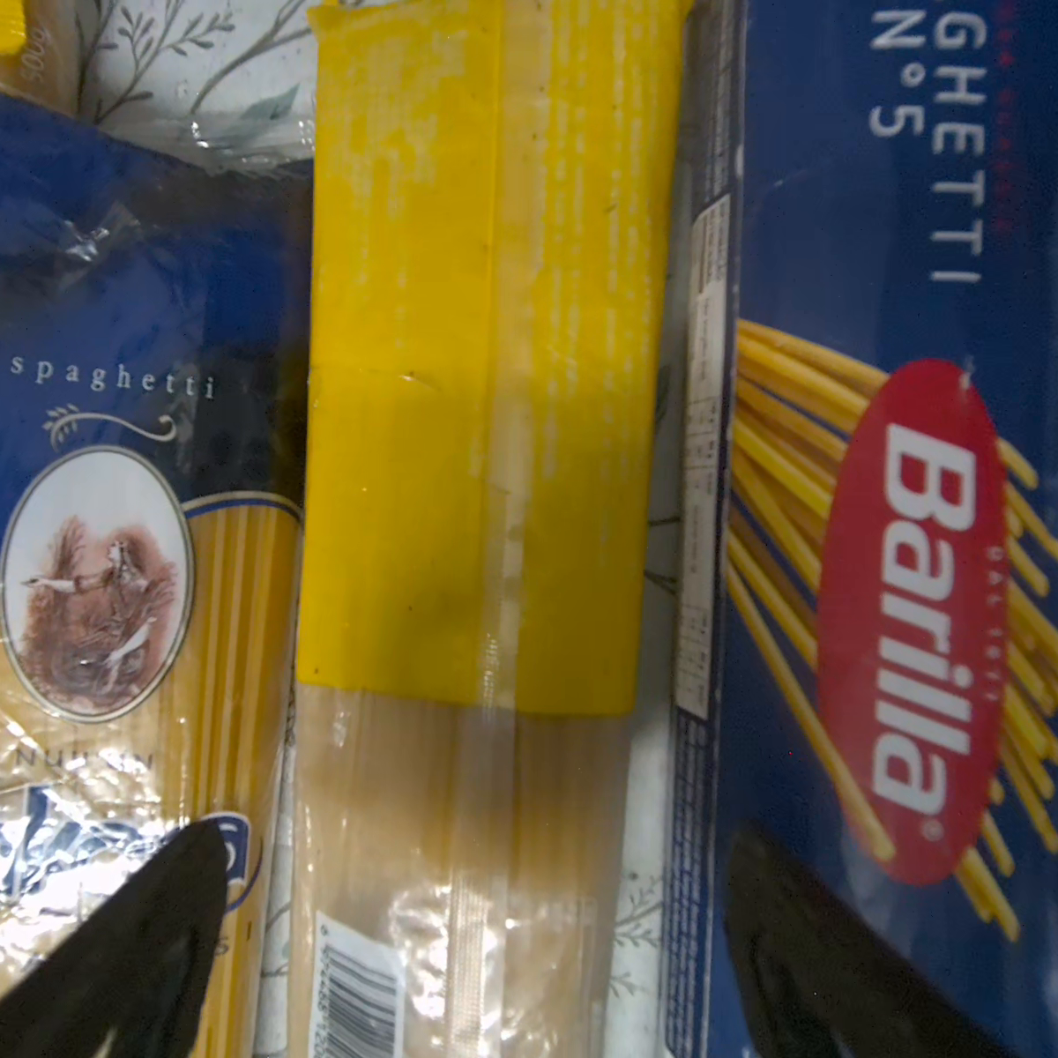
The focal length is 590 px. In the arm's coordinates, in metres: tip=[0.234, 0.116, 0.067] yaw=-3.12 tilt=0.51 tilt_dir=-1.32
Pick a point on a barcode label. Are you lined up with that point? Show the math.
Barcode label: pixel (360, 979)
Where the gripper would land: (483, 788)
Offset right in the image ≈ -0.026 m
Offset up in the image ≈ -0.038 m
Image right, in the arm's axes = (cos(yaw), sin(yaw)) = (cos(-3.12), sin(-3.12)) = (-1.000, -0.022)
Image up, in the arm's axes = (-sin(yaw), cos(yaw)) = (0.022, -1.000)
Move = offset right × image right + offset up × image up = -0.026 × (-1.000, -0.022) + (-0.038) × (0.022, -1.000) = (0.025, 0.039) m
New position = tip + move = (0.234, 0.116) + (0.025, 0.039) = (0.259, 0.155) m
Length of the move = √(0.025² + 0.039²) = 0.046 m
Lined up (within 0.02 m)? 0.046 ≥ 0.02, so no
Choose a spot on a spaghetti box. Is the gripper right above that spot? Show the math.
Spaghetti box: pixel (901, 240)
Where the gripper would land: (483, 788)
Offset right in the image ≈ 0.074 m
Offset up in the image ≈ 0.095 m
Image right, in the arm's axes = (cos(yaw), sin(yaw)) = (cos(-3.12), sin(-3.12)) = (-1.000, -0.022)
Image up, in the arm's axes = (-sin(yaw), cos(yaw)) = (0.022, -1.000)
Move = offset right × image right + offset up × image up = 0.074 × (-1.000, -0.022) + 0.095 × (0.022, -1.000) = (-0.072, -0.097) m
New position = tip + move = (0.234, 0.116) + (-0.072, -0.097) = (0.162, 0.019) m
Length of the move = √((-0.072)² + (-0.097)²) = 0.121 m
Lined up (within 0.02 m)? 0.121 ≥ 0.02, so no
